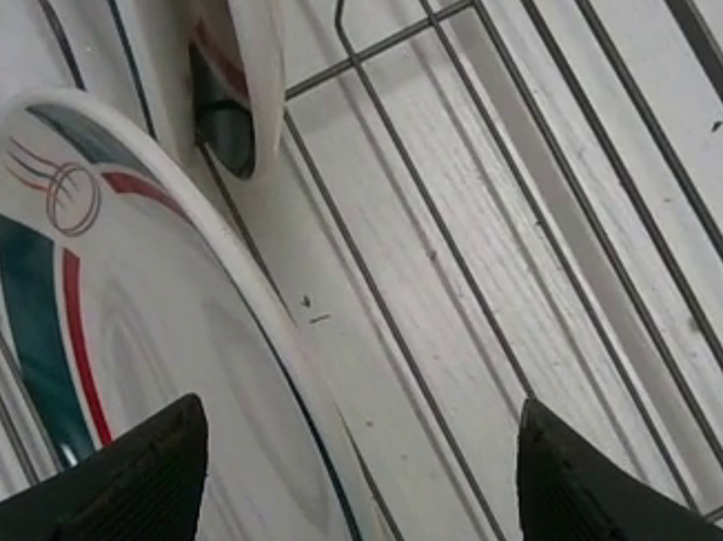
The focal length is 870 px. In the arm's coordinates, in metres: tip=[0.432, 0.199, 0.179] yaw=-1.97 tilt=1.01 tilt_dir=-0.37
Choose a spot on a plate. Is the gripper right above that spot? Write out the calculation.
Plate: pixel (136, 300)
Where the gripper would land: (396, 426)
Offset right in the image ≈ -0.072 m
Offset up in the image ≈ 0.035 m
Image right, in the arm's axes = (cos(yaw), sin(yaw)) = (cos(-1.97), sin(-1.97)) = (-0.389, -0.921)
Image up, in the arm's axes = (-sin(yaw), cos(yaw)) = (0.921, -0.389)
Move = offset right × image right + offset up × image up = -0.072 × (-0.389, -0.921) + 0.035 × (0.921, -0.389) = (0.060, 0.053) m
New position = tip + move = (0.432, 0.199) + (0.060, 0.053) = (0.492, 0.252) m
Distance to move = √(0.060² + 0.053²) = 0.080 m
Lined up (within 0.02 m)? 0.080 ≥ 0.02, so no
